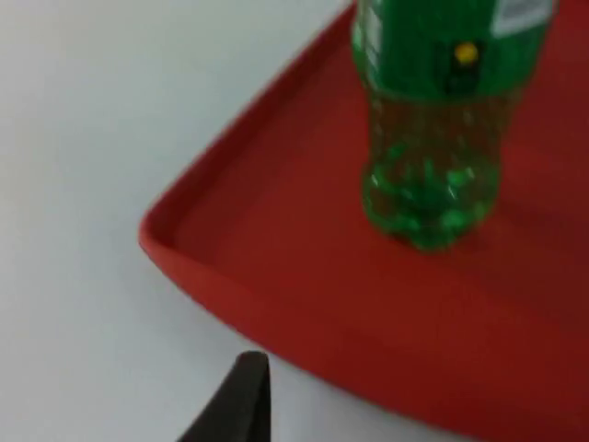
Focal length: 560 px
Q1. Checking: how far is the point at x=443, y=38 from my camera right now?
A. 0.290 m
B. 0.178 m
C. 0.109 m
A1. B.

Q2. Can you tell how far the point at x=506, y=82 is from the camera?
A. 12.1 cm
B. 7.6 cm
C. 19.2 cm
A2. C.

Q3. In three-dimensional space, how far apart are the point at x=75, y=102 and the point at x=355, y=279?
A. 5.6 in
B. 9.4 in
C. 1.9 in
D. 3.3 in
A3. B.

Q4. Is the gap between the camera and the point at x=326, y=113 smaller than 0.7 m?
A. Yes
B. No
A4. A.

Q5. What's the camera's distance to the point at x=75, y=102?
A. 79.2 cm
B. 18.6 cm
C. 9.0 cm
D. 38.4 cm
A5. D.

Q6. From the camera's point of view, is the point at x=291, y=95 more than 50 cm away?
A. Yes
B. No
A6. B.

